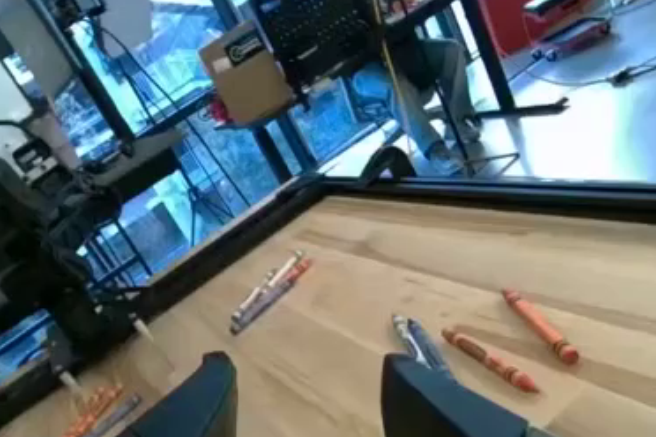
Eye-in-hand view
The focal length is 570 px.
[request] I need the approach-axis distance from the fingertips to the orange crayon at (566, 353). I need it in centimetres. Reply in plain English.
[reply] Around 18.7cm to go.
[request] In image terms, is the orange crayon at (566, 353) left of the end effector? Return a boolean.
[reply] False
